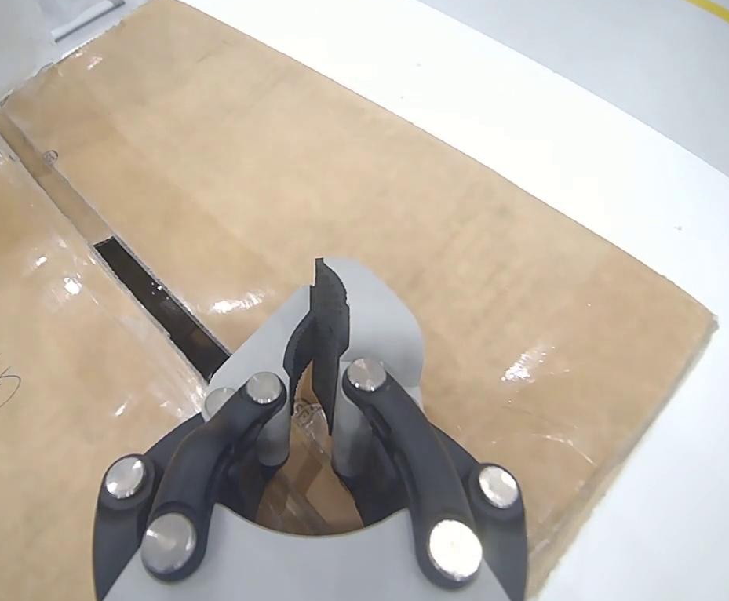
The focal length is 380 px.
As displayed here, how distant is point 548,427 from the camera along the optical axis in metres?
0.107

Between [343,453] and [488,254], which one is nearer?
[343,453]

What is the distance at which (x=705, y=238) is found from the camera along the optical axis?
32.4cm

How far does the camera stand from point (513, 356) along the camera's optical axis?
115mm

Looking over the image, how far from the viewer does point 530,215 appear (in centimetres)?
13.6

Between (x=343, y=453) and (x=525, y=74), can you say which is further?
(x=525, y=74)

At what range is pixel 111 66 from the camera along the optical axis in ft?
0.568

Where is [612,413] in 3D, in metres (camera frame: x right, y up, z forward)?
(0.067, -0.031, 0.109)

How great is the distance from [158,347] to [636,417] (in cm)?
14.2

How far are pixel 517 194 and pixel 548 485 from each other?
0.094m

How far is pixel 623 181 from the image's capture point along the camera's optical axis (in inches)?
13.66

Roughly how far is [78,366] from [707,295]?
1.335ft

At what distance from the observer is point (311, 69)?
169mm

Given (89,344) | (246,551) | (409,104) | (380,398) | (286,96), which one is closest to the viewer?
(246,551)

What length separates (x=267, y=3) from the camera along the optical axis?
46.9 cm

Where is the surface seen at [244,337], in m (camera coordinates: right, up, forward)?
(-0.039, -0.012, 0.116)

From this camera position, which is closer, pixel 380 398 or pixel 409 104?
pixel 380 398

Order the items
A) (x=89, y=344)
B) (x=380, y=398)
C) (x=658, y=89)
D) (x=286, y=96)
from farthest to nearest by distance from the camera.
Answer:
(x=658, y=89)
(x=286, y=96)
(x=89, y=344)
(x=380, y=398)

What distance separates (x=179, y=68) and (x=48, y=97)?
0.067 m

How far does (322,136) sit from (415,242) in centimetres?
6.2

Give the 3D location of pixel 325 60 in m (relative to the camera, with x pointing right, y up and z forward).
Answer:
(-0.047, 0.276, 0.420)

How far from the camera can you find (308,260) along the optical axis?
5.01 inches

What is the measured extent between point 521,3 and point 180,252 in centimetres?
188.1
